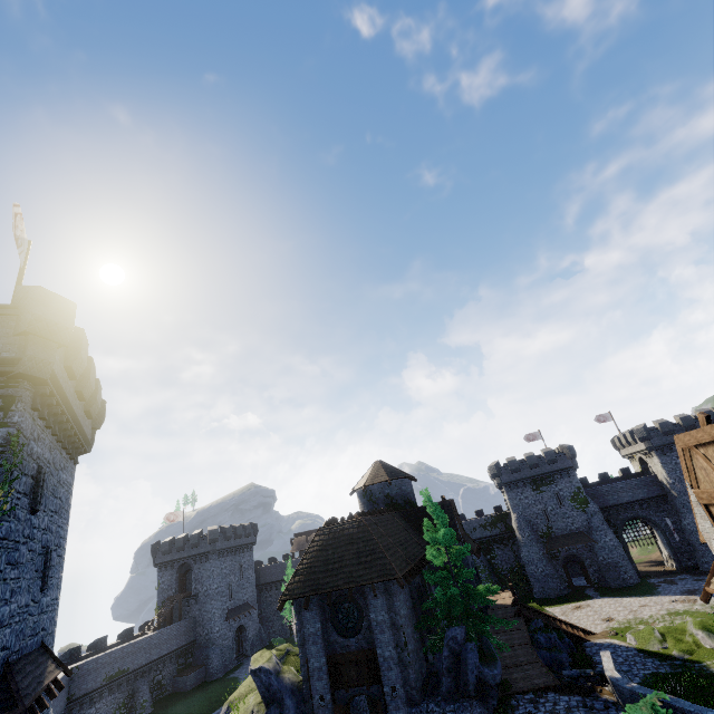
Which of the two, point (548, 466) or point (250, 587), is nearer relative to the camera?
point (548, 466)

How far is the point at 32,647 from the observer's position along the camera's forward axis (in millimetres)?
13125

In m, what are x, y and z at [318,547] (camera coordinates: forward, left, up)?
(21.59, 2.33, -11.51)

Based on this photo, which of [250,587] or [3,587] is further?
[250,587]

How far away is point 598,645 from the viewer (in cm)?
2458

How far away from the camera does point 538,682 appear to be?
1755 cm

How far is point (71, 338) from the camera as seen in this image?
14836 millimetres

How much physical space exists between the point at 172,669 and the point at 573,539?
2080 inches

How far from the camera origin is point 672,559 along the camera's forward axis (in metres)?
47.1

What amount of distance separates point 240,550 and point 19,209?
55.9m

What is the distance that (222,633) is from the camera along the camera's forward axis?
47.8 metres

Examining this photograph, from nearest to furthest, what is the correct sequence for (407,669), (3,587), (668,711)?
(3,587) < (668,711) < (407,669)

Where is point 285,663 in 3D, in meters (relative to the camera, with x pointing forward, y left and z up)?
(26.45, 5.33, -22.69)

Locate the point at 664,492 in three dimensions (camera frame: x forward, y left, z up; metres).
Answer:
(48.03, -41.35, -18.24)

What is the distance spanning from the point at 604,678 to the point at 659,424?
4226 centimetres

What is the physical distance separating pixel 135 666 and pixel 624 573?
5765 centimetres

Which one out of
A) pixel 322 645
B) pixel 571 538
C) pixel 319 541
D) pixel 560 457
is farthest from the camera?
pixel 560 457

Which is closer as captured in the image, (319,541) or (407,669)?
(407,669)

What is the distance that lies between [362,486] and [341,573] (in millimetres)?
13298

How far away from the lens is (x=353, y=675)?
59.5 feet

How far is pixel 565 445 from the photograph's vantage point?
50438 millimetres

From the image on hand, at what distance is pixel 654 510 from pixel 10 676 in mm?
63752

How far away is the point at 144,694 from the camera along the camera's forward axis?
38594 millimetres
